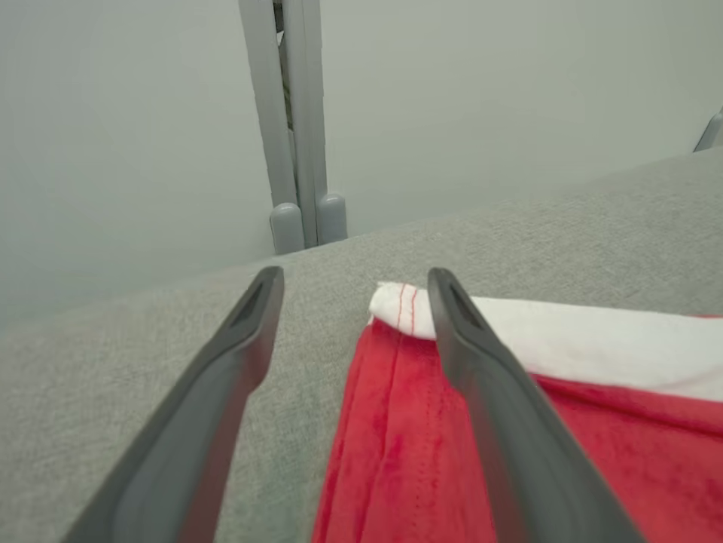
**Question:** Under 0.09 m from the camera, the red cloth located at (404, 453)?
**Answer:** No

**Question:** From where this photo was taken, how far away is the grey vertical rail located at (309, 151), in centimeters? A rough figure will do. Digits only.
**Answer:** 44

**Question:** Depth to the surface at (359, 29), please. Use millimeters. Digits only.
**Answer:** 377

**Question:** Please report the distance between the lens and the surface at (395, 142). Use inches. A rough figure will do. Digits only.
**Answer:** 19

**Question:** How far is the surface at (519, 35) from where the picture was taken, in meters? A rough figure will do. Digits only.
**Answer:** 0.46

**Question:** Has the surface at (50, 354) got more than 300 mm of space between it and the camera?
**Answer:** No

